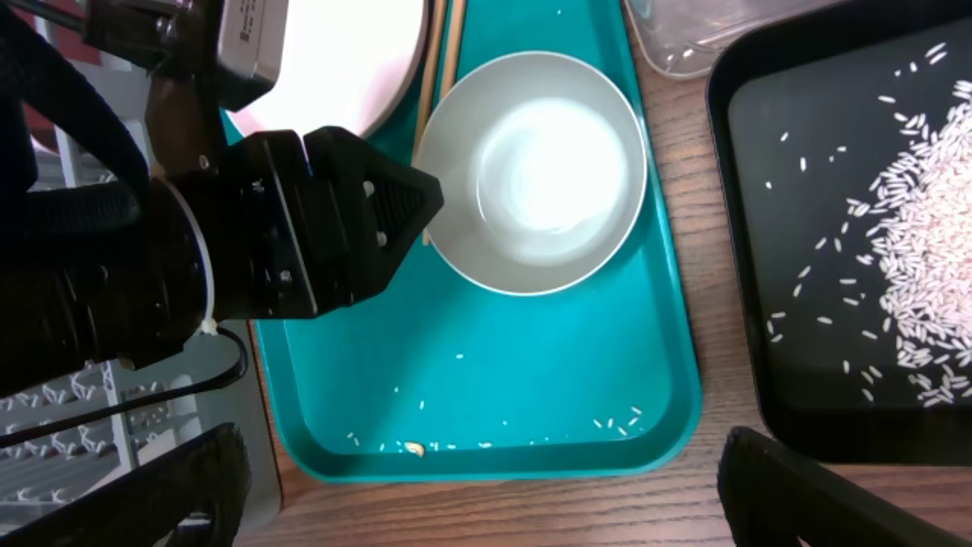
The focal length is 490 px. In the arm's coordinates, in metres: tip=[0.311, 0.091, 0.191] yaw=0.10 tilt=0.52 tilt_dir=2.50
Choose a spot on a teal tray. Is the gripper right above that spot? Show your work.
Teal tray: pixel (453, 365)
Going straight down, the gripper lands at: (621, 308)
Gap right in the picture ≈ -0.105 m
Gap up in the picture ≈ -0.045 m
Picture right, in the arm's axes = (cos(yaw), sin(yaw)) = (cos(0.10), sin(0.10)) = (0.995, 0.100)
Picture up, in the arm's axes = (-sin(yaw), cos(yaw)) = (-0.100, 0.995)
Move = gap right × picture right + gap up × picture up = -0.105 × (0.995, 0.100) + (-0.045) × (-0.100, 0.995) = (-0.100, -0.055) m
Goal = tip + move = (0.311, 0.091) + (-0.100, -0.055) = (0.211, 0.036) m
Length of the move = √((-0.100)² + (-0.055)²) = 0.114 m
Lined up (within 0.02 m)? 0.114 ≥ 0.02, so no
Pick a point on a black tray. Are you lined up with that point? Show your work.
Black tray: pixel (801, 76)
Going straight down, the gripper lands at: (621, 308)
Gap right in the picture ≈ 0.080 m
Gap up in the picture ≈ 0.116 m
Picture right, in the arm's axes = (cos(yaw), sin(yaw)) = (cos(0.10), sin(0.10)) = (0.995, 0.100)
Picture up, in the arm's axes = (-sin(yaw), cos(yaw)) = (-0.100, 0.995)
Move = gap right × picture right + gap up × picture up = 0.080 × (0.995, 0.100) + 0.116 × (-0.100, 0.995) = (0.068, 0.123) m
Goal = tip + move = (0.311, 0.091) + (0.068, 0.123) = (0.379, 0.214) m
Length of the move = √(0.068² + 0.123²) = 0.141 m
Lined up (within 0.02 m)? 0.141 ≥ 0.02, so no
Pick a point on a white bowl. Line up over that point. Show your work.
White bowl: pixel (532, 151)
Going straight down, the gripper lands at: (621, 308)
Gap right in the picture ≈ -0.052 m
Gap up in the picture ≈ 0.088 m
Picture right, in the arm's axes = (cos(yaw), sin(yaw)) = (cos(0.10), sin(0.10)) = (0.995, 0.100)
Picture up, in the arm's axes = (-sin(yaw), cos(yaw)) = (-0.100, 0.995)
Move = gap right × picture right + gap up × picture up = -0.052 × (0.995, 0.100) + 0.088 × (-0.100, 0.995) = (-0.061, 0.082) m
Goal = tip + move = (0.311, 0.091) + (-0.061, 0.082) = (0.250, 0.173) m
Length of the move = √((-0.061)² + 0.082²) = 0.102 m
Lined up before moving (within 0.02 m)? 0.102 ≥ 0.02, so no
